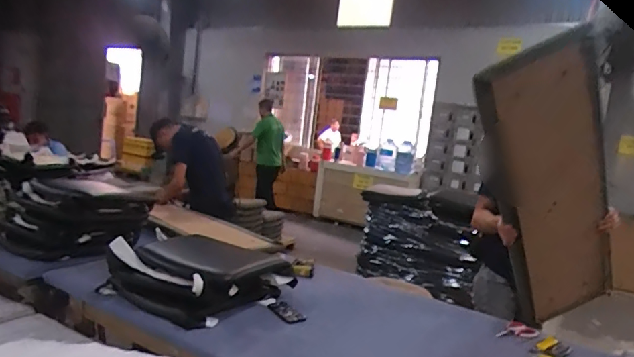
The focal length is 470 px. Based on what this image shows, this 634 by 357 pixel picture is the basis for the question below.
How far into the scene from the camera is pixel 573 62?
144.5cm

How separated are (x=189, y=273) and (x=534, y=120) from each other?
1.275 m

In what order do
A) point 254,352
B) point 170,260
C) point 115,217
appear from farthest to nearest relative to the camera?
point 115,217 → point 170,260 → point 254,352

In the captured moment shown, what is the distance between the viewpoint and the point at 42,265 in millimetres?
1858

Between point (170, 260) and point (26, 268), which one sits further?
point (26, 268)

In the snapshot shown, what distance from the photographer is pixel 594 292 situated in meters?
1.918

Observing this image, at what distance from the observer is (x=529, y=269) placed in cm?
178.4

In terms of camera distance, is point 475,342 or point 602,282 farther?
point 602,282

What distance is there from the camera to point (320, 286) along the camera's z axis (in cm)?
213.9

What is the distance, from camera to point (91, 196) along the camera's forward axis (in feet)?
6.445

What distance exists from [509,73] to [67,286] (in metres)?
1.727

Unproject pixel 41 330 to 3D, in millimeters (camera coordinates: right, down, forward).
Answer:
(-928, 511, 1565)

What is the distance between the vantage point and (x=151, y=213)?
7.606ft

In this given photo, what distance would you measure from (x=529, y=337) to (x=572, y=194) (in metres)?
0.538

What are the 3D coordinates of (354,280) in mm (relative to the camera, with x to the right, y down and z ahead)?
(177, 476, 2180)

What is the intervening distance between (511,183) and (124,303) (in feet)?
4.739

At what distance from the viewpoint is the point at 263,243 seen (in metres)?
2.341

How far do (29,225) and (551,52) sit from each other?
212.5 cm

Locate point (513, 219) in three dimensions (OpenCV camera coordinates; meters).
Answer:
(0.735, 0.154, 1.738)

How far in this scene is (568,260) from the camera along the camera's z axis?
5.974 ft

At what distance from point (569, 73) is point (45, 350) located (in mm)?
1694

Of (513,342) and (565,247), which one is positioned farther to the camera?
(565,247)

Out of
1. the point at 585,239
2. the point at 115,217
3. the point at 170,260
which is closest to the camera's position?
the point at 170,260
